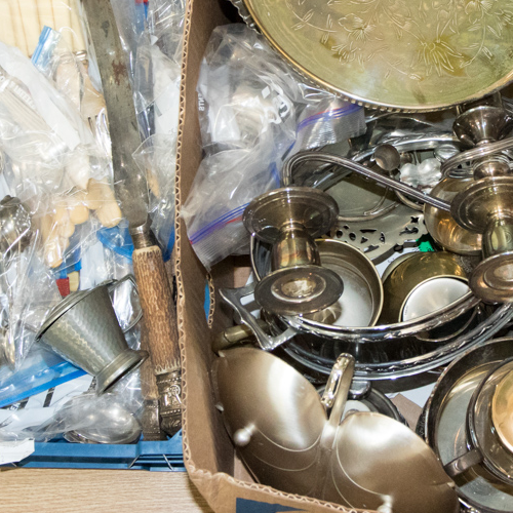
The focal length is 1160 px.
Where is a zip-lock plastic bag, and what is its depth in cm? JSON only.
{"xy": [251, 133], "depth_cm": 86.8}
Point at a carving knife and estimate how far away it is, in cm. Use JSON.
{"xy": [130, 183], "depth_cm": 87.5}
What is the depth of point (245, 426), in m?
0.788
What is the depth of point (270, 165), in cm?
86.0
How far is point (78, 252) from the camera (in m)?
0.920
